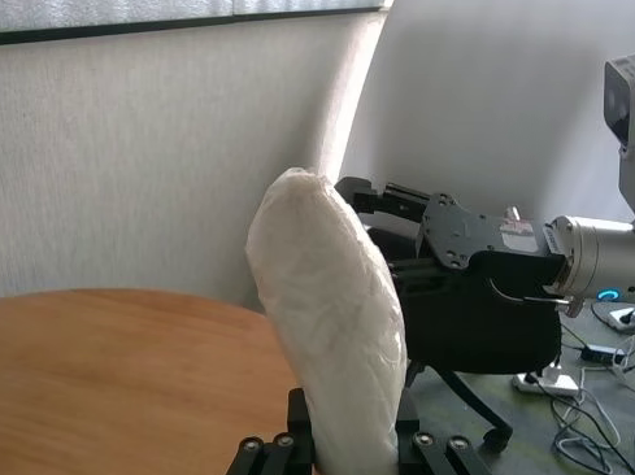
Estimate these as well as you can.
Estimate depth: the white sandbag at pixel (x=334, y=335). 144 millimeters
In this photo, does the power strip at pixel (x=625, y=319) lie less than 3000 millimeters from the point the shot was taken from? Yep
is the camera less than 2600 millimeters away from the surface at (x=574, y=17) Yep
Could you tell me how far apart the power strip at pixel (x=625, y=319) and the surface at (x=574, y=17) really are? 1240 millimeters
